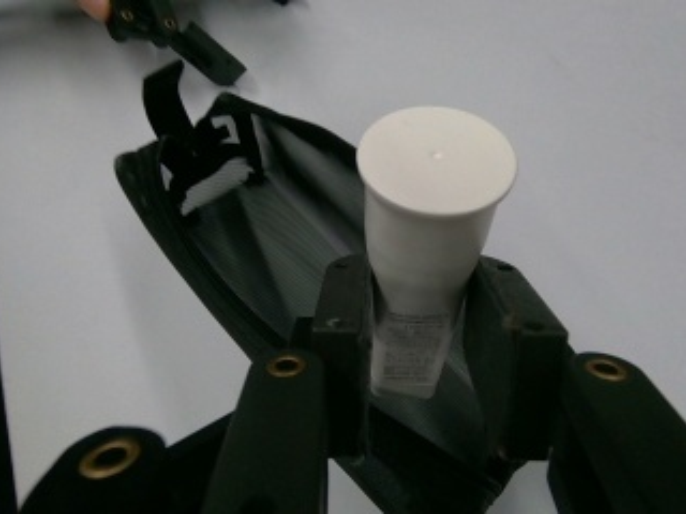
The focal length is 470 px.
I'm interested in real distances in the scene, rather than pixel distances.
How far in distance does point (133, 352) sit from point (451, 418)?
0.15 metres

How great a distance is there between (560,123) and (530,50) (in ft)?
0.22

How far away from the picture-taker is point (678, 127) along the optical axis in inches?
10.47

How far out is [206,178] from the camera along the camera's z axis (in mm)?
251

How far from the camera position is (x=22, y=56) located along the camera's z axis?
1.122 ft

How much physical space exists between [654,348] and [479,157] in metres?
0.19

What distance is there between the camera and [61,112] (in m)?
0.31

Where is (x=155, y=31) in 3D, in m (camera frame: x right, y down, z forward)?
(-0.108, -0.131, 0.275)

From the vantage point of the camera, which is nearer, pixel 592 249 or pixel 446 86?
pixel 592 249

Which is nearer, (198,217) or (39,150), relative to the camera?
(198,217)

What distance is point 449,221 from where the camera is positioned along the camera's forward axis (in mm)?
70

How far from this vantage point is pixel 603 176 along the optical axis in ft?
0.83

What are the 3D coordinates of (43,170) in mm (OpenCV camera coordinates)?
(-179, -52, 290)

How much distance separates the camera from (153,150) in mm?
192

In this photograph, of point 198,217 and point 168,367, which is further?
point 198,217

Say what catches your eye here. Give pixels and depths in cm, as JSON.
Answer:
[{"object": "small white tube", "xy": [431, 215], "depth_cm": 6.9}, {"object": "black pouch", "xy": [239, 258], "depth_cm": 25.0}]

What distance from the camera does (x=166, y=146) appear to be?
216 mm

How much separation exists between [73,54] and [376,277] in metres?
0.35
